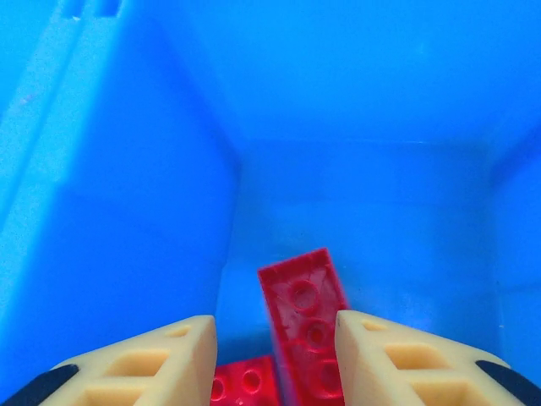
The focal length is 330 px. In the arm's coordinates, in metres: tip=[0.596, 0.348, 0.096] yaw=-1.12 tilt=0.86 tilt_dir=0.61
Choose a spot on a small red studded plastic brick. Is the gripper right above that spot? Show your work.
Small red studded plastic brick: pixel (245, 382)
Going straight down, the gripper lands at: (292, 332)
Error right in the picture: about -0.019 m
Error up in the picture: about -0.018 m
Picture right, in the arm's axes = (cos(yaw), sin(yaw)) = (cos(-1.12), sin(-1.12)) = (0.436, -0.900)
Picture up, in the arm's axes = (-sin(yaw), cos(yaw)) = (0.900, 0.436)
Move = error right * picture right + error up * picture up = -0.019 * (0.436, -0.900) + (-0.018) * (0.900, 0.436) = (-0.024, 0.009) m
Target = tip + move = (0.596, 0.348) + (-0.024, 0.009) = (0.572, 0.357) m
Distance to move = sqrt((-0.024)^2 + 0.009^2) = 0.026 m
Lined up (within 0.02 m)? 0.026 >= 0.02, so no
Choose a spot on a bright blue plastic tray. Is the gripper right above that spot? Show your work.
Bright blue plastic tray: pixel (192, 144)
Going straight down, the gripper lands at: (292, 332)
Error right in the picture: about -0.030 m
Error up in the picture: about 0.066 m
Picture right, in the arm's axes = (cos(yaw), sin(yaw)) = (cos(-1.12), sin(-1.12)) = (0.436, -0.900)
Picture up, in the arm's axes = (-sin(yaw), cos(yaw)) = (0.900, 0.436)
Move = error right * picture right + error up * picture up = -0.030 * (0.436, -0.900) + 0.066 * (0.900, 0.436) = (0.046, 0.056) m
Target = tip + move = (0.596, 0.348) + (0.046, 0.056) = (0.642, 0.404) m
Distance to move = sqrt(0.046^2 + 0.056^2) = 0.072 m
Lined up (within 0.02 m)? 0.072 >= 0.02, so no
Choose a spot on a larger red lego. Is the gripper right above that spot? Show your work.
Larger red lego: pixel (303, 292)
Going straight down, the gripper lands at: (292, 332)
Error right in the picture: about 0.005 m
Error up in the picture: about 0.015 m
Picture right, in the arm's axes = (cos(yaw), sin(yaw)) = (cos(-1.12), sin(-1.12)) = (0.436, -0.900)
Picture up, in the arm's axes = (-sin(yaw), cos(yaw)) = (0.900, 0.436)
Move = error right * picture right + error up * picture up = 0.005 * (0.436, -0.900) + 0.015 * (0.900, 0.436) = (0.016, 0.002) m
Target = tip + move = (0.596, 0.348) + (0.016, 0.002) = (0.612, 0.350) m
Distance to move = sqrt(0.016^2 + 0.002^2) = 0.016 m
Lined up (within 0.02 m)? 0.016 < 0.02, so yes
